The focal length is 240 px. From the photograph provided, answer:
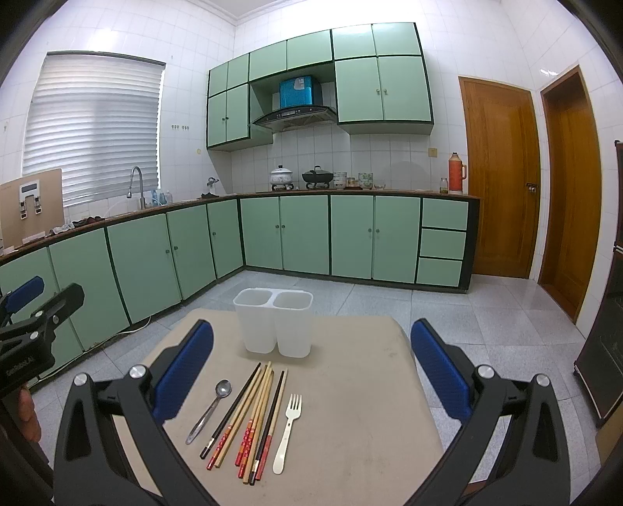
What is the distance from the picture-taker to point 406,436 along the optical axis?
255 millimetres

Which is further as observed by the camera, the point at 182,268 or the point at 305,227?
the point at 305,227

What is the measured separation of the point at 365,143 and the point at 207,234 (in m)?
1.70

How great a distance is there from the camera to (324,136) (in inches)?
88.76

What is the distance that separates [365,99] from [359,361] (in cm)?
190.4

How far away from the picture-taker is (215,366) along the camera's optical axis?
1.379 ft

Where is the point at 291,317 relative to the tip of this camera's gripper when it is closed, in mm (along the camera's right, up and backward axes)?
(-40, -76, -293)

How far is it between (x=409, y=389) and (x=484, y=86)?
2637 millimetres

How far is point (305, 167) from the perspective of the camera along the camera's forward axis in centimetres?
243.2

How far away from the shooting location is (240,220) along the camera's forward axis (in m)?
2.29

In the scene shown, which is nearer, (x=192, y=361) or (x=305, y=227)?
(x=192, y=361)

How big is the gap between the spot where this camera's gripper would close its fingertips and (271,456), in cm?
27.2

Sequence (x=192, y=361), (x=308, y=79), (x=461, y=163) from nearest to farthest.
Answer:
(x=192, y=361) < (x=461, y=163) < (x=308, y=79)

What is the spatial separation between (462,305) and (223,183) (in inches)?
110.17

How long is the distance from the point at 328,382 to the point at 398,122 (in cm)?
185.7

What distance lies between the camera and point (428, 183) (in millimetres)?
1999

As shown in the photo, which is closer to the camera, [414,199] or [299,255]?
[414,199]

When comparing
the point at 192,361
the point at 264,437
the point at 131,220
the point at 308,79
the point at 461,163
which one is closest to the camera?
the point at 192,361

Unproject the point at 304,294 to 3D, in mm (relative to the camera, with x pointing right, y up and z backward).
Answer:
(-17, -80, -480)

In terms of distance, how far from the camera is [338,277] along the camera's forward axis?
2065mm

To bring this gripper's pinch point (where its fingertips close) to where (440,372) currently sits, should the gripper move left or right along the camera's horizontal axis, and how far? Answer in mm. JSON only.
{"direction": "right", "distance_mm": 54}

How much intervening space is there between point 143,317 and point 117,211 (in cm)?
92.4

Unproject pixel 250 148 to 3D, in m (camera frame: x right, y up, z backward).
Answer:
(-0.749, 1.280, -2.625)

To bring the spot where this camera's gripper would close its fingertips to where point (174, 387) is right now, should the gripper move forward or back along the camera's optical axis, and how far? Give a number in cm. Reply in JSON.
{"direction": "back", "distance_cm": 5.7}

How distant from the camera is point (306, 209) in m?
1.99

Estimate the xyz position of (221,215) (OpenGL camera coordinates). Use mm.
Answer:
(-827, 361, -2041)

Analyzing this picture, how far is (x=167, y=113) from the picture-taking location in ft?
5.77
